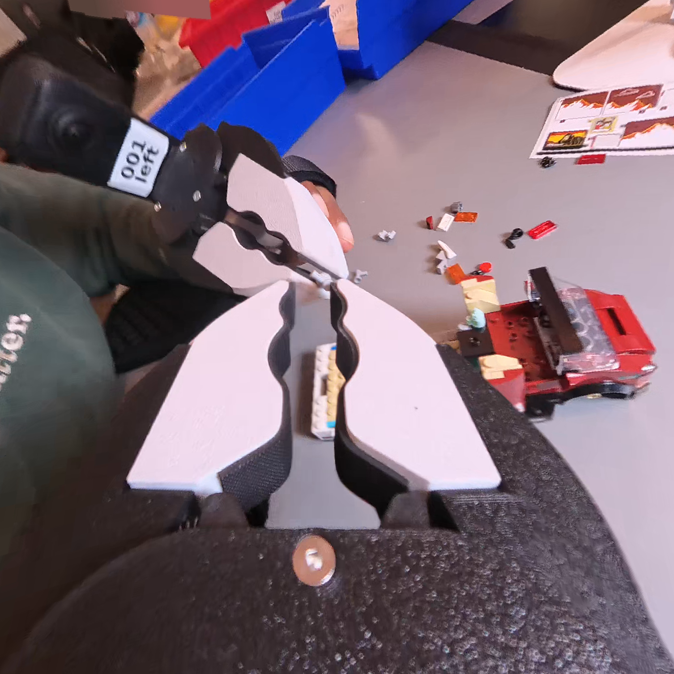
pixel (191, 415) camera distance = 3.0 inches.
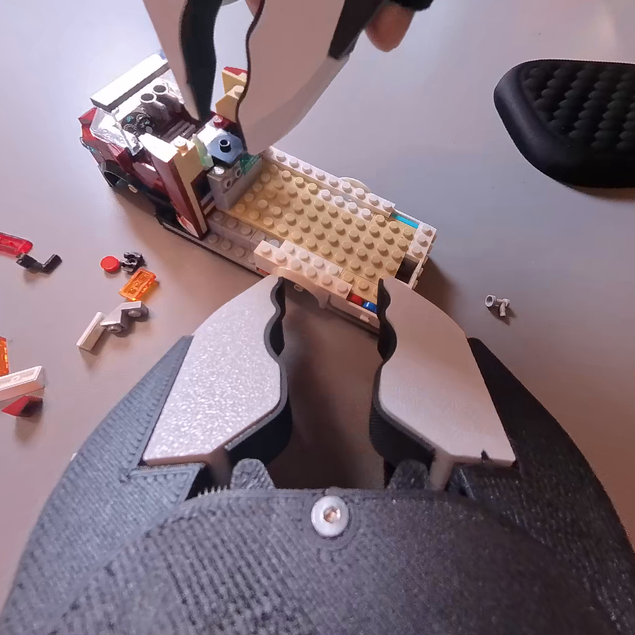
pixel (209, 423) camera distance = 2.8 inches.
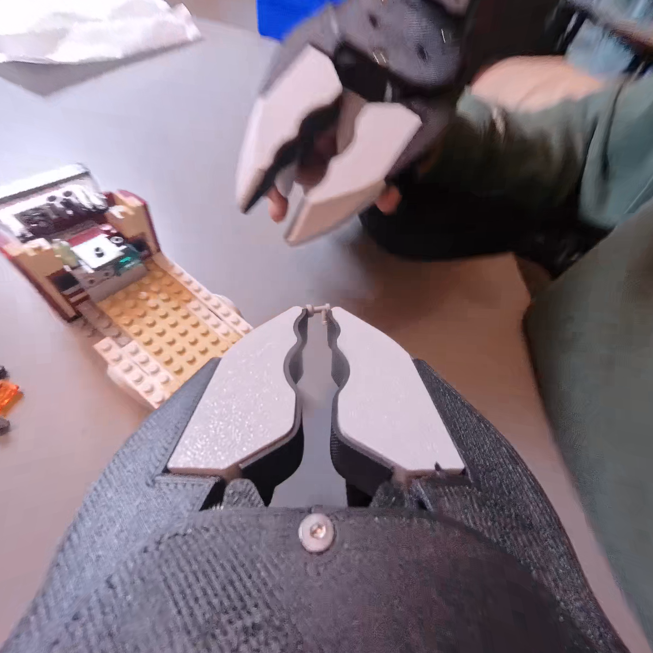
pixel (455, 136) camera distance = 9.4 inches.
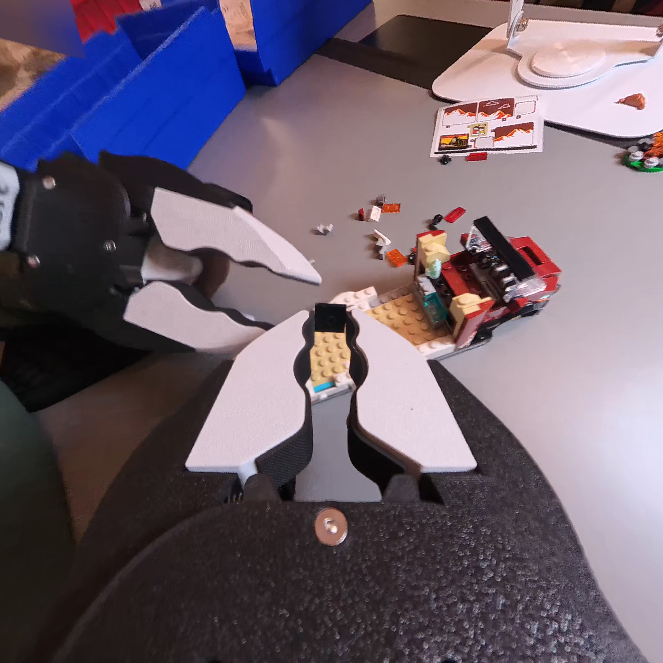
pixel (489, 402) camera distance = 7.0 inches.
